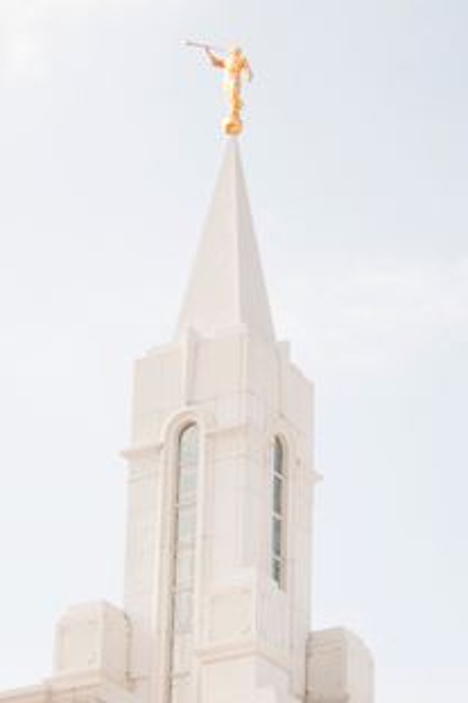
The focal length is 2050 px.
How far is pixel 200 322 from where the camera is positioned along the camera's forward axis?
44430 mm

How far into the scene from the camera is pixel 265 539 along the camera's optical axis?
40.9 meters

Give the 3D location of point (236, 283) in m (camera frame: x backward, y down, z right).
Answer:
(-44.66, -1.46, 0.05)

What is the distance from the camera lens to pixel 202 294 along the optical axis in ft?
148

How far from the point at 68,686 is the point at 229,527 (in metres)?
15.7

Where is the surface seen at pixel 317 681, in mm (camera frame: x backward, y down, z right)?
(-41648, 6766, 1720)

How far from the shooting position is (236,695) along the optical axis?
3956 centimetres

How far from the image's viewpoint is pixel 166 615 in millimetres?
40722

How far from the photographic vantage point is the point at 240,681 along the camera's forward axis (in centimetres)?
3955

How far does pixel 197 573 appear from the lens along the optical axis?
40.7 m

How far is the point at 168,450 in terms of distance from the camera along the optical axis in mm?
42022

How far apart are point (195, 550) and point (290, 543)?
211 cm

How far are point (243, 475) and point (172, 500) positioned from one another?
167 cm

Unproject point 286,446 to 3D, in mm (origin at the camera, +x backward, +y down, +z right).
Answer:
(-42620, 1974, 1083)

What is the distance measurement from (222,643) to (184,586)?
1.74 metres

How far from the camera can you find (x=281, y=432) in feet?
139

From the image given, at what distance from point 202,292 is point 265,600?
26.6 feet

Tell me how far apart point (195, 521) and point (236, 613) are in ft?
7.55
